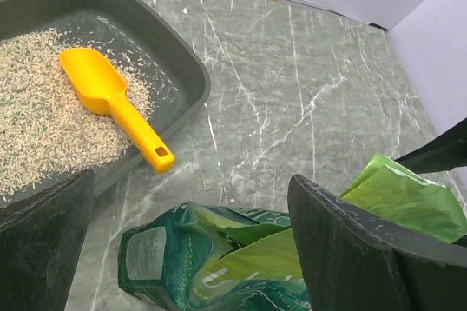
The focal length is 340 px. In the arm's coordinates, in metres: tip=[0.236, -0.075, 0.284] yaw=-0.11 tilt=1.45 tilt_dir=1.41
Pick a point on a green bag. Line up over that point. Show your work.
Green bag: at (180, 267)
Where the gripper would land: (94, 277)
Error right in the image: about 0.057 m
Error up in the image: about -0.004 m
Image right, in the arm's axes = (cos(yaw), sin(yaw)) = (cos(-0.11), sin(-0.11)) = (0.994, -0.110)
Image up, in the arm's axes = (-sin(yaw), cos(yaw)) = (0.110, 0.994)
Move = error right * image right + error up * image up = 0.057 * (0.994, -0.110) + (-0.004) * (0.110, 0.994) = (0.056, -0.010) m
Target = tip + move = (0.236, -0.075) + (0.056, -0.010) = (0.292, -0.085) m
Distance to move = sqrt(0.056^2 + (-0.010)^2) = 0.057 m
Lined up before the move (within 0.02 m)? 0.057 >= 0.02, so no
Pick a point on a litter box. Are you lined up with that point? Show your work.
Litter box: at (92, 7)
Where the gripper would land: (94, 277)
Error right in the image: about -0.076 m
Error up in the image: about 0.371 m
Image right, in the arm's axes = (cos(yaw), sin(yaw)) = (cos(-0.11), sin(-0.11)) = (0.994, -0.110)
Image up, in the arm's axes = (-sin(yaw), cos(yaw)) = (0.110, 0.994)
Move = error right * image right + error up * image up = -0.076 * (0.994, -0.110) + 0.371 * (0.110, 0.994) = (-0.035, 0.377) m
Target = tip + move = (0.236, -0.075) + (-0.035, 0.377) = (0.201, 0.302) m
Distance to move = sqrt((-0.035)^2 + 0.377^2) = 0.379 m
Lined up (within 0.02 m)? 0.379 >= 0.02, so no
